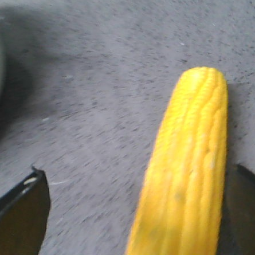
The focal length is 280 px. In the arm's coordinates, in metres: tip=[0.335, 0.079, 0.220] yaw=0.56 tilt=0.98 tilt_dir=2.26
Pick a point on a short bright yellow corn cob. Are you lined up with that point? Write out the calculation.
Short bright yellow corn cob: at (184, 169)
Going straight down, the gripper lands at: (156, 220)
Gap right in the image ≈ 0.020 m
Gap up in the image ≈ 0.028 m
Image right, in the arm's axes = (cos(yaw), sin(yaw)) = (cos(0.56), sin(0.56)) = (0.847, 0.531)
Image up, in the arm's axes = (-sin(yaw), cos(yaw)) = (-0.531, 0.847)
Move = gap right × image right + gap up × image up = 0.020 × (0.847, 0.531) + 0.028 × (-0.531, 0.847) = (0.002, 0.034) m
New position = tip + move = (0.335, 0.079) + (0.002, 0.034) = (0.337, 0.113) m
Distance to move = √(0.002² + 0.034²) = 0.034 m
Lined up (within 0.02 m)? 0.034 ≥ 0.02, so no
